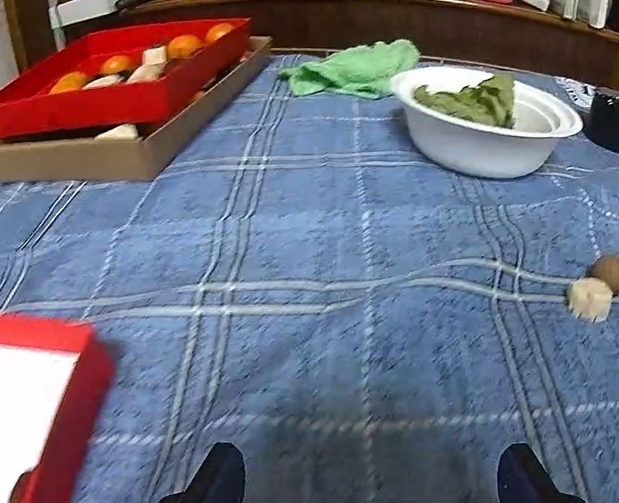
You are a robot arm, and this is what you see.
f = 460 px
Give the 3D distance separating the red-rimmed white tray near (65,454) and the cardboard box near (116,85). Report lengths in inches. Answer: 11.3
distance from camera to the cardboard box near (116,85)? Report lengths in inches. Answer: 13.0
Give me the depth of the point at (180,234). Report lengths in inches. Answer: 10.9
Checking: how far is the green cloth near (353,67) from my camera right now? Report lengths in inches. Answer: 18.3
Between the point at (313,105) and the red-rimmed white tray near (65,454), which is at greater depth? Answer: point at (313,105)
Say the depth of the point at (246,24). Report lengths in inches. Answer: 19.1
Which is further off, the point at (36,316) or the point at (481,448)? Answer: point at (36,316)
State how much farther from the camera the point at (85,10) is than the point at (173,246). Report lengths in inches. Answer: 22.1
